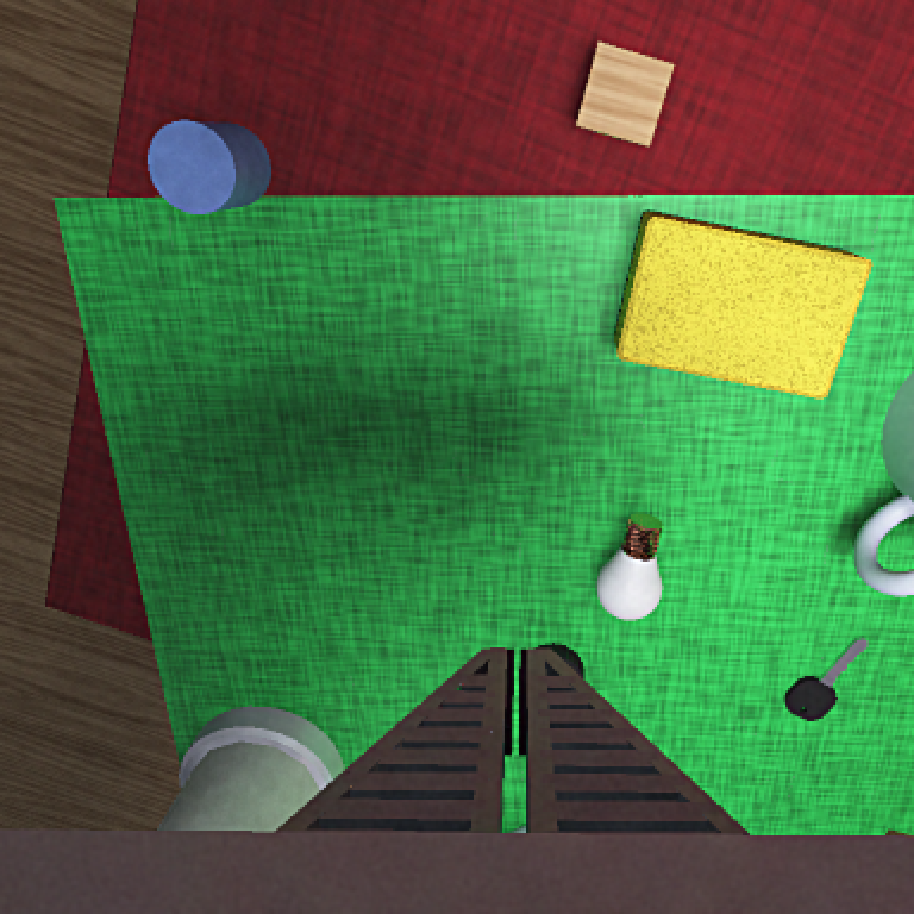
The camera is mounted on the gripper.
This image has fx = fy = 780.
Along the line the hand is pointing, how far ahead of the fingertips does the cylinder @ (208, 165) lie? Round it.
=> ~20 cm
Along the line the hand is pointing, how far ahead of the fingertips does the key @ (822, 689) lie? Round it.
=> ~23 cm
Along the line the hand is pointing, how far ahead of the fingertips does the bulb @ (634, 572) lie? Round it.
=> ~21 cm
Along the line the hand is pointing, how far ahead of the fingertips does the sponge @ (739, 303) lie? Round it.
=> ~19 cm
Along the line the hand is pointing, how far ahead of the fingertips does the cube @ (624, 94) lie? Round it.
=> ~20 cm
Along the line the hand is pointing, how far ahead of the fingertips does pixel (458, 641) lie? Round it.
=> ~25 cm
